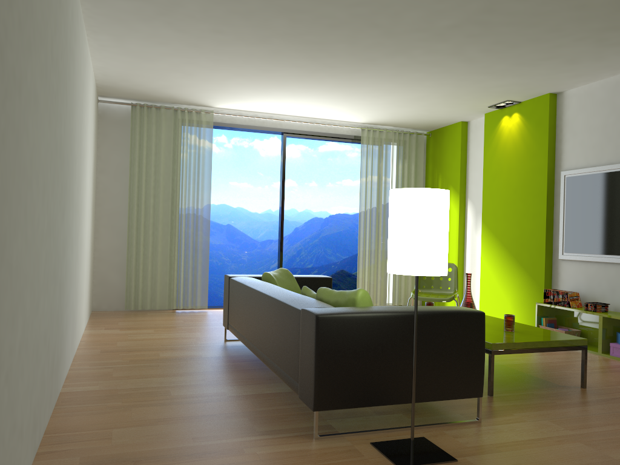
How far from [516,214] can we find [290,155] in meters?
8.25

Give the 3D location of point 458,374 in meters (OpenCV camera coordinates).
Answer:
(0.81, 0.77, 2.92)

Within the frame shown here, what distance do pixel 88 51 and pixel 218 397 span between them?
10.9 ft

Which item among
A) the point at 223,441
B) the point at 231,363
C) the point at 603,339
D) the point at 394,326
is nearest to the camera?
the point at 223,441

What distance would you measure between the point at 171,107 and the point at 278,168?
7.00 m

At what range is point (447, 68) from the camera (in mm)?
5079

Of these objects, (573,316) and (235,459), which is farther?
(573,316)

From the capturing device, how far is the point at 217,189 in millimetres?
13324

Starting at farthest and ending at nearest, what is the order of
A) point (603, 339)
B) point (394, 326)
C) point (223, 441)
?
point (603, 339) > point (394, 326) > point (223, 441)

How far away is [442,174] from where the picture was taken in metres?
7.72

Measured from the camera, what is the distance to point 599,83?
532 centimetres

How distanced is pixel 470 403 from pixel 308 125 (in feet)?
16.5

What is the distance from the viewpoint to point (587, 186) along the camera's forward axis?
5393 millimetres

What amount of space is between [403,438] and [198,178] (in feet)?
16.2

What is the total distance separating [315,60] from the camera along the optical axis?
4962 millimetres

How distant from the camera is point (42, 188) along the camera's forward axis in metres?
2.34

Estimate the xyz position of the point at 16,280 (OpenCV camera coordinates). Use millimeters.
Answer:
(-1002, 164, 1829)

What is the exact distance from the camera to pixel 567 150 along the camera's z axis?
5687 mm

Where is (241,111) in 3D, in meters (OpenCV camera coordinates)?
(-0.91, -1.61, 7.14)

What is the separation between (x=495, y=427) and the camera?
293 centimetres

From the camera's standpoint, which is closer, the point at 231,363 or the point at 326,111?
the point at 231,363

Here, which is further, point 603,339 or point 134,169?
point 134,169

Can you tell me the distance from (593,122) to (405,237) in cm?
396
